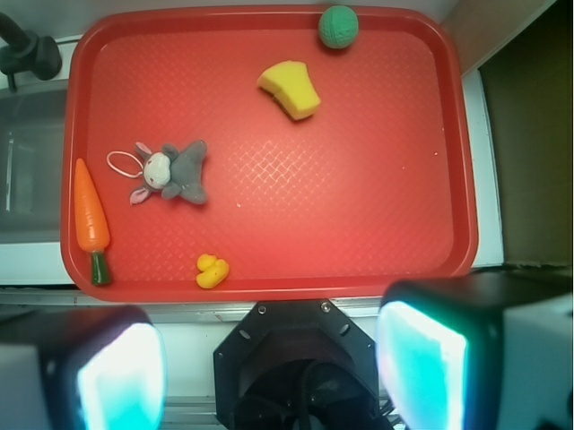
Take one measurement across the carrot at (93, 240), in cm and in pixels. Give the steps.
Actual size ≈ 12.1 cm
Endpoints: (83, 161), (99, 285)
Apparent size = √((99 - 83)² + (285 - 161)²) = 125 px
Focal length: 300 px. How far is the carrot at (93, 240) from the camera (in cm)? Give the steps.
Distance from the camera = focal length · actual size / apparent size = 300 · 12.1 / 125 = 29.0 cm
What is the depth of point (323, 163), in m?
0.297
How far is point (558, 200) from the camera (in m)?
0.240
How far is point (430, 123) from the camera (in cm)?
30.5
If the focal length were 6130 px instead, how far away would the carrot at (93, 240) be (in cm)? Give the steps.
Distance from the camera = focal length · actual size / apparent size = 6130 · 12.1 / 125 = 593.4 cm
